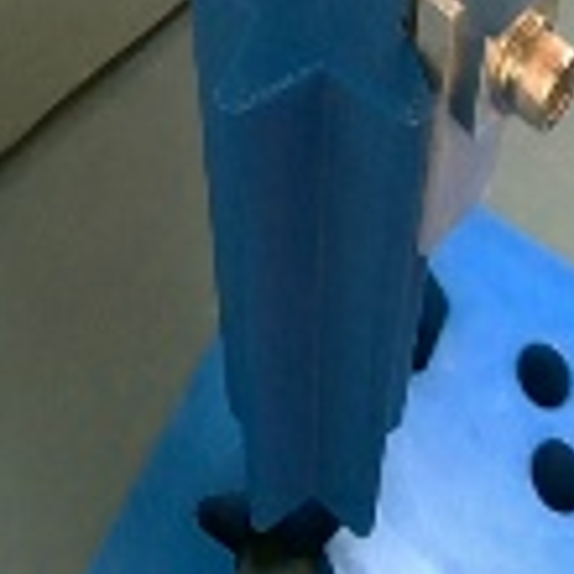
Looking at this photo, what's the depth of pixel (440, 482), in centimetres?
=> The distance from the camera to pixel (440, 482) is 24.3 cm.
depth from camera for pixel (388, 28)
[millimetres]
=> The depth of pixel (388, 28) is 114 mm.
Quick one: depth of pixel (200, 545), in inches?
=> The camera is separated from pixel (200, 545) by 9.0 in.
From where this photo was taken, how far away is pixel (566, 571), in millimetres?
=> In camera coordinates, pixel (566, 571) has a depth of 235 mm.
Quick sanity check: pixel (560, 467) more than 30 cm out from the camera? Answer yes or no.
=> No.
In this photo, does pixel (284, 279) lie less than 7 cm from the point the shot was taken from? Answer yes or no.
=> No.
